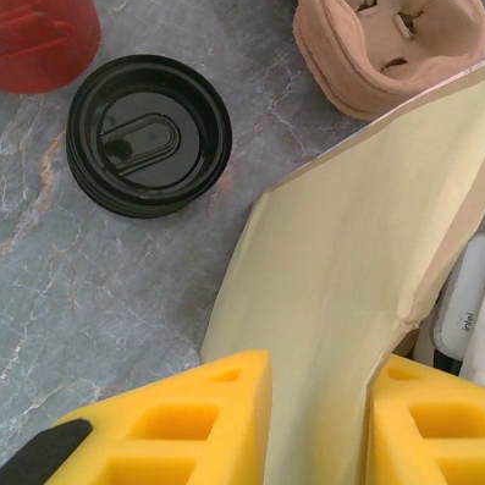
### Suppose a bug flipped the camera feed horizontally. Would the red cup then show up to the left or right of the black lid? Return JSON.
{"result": "right"}

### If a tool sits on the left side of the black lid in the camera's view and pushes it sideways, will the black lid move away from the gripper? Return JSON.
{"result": "no"}

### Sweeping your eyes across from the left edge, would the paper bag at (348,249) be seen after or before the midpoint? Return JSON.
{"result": "after"}

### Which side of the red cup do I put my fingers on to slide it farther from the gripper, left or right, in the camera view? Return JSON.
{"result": "right"}

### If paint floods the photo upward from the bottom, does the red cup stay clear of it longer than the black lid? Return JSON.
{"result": "yes"}

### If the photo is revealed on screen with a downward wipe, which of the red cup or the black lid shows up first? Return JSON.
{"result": "the red cup"}

